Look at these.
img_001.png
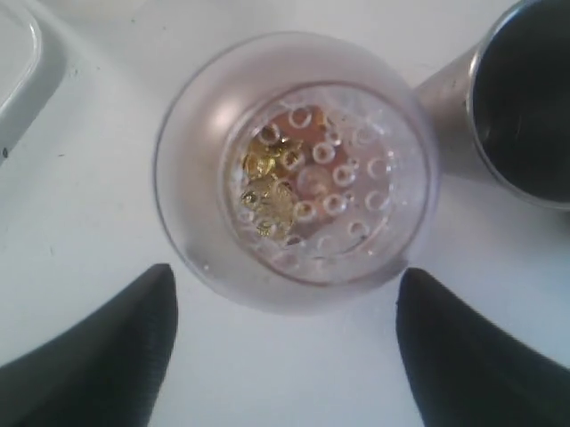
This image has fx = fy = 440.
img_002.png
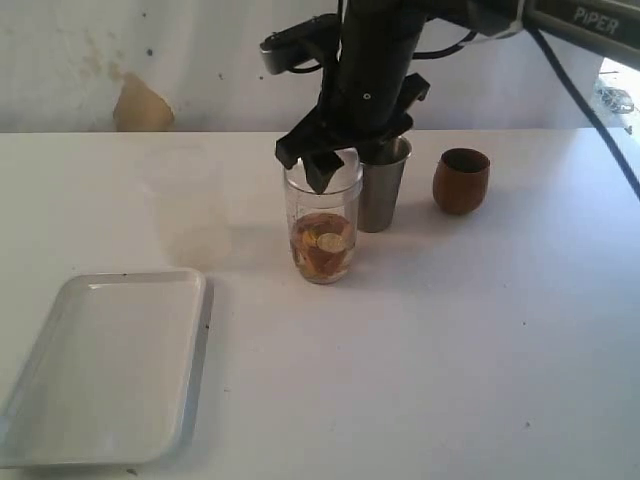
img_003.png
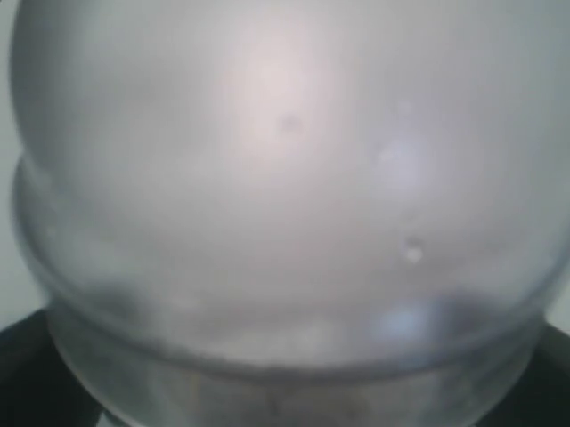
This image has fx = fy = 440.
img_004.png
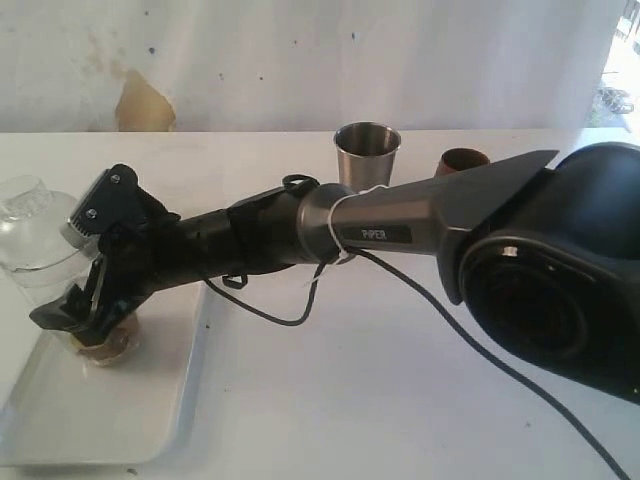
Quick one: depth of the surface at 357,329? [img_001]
29.5 centimeters
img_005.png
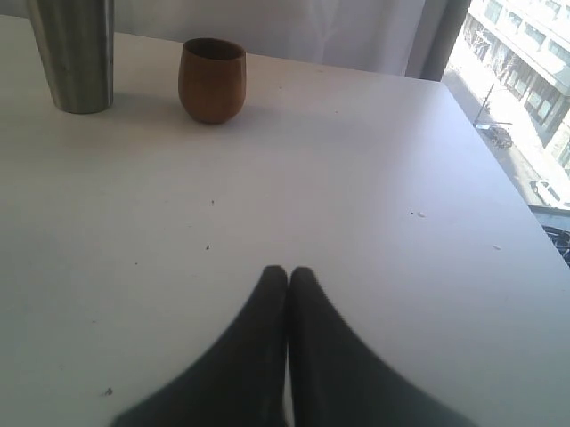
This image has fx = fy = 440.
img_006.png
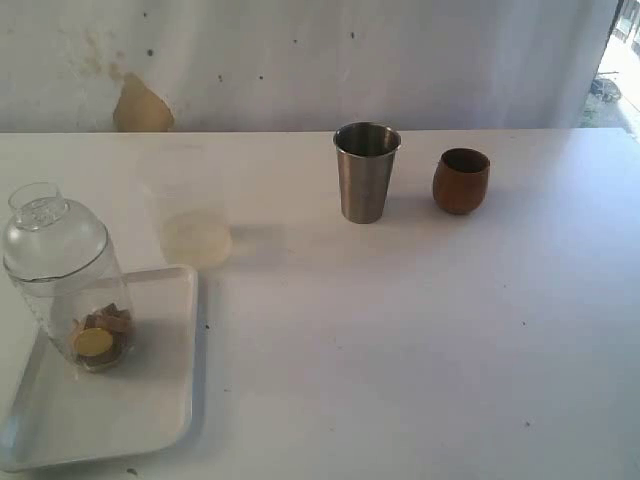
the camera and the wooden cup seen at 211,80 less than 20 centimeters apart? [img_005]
no
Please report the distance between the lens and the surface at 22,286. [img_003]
23.4 centimeters
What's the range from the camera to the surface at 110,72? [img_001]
27.6 centimeters
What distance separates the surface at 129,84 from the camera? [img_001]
27.7 centimeters
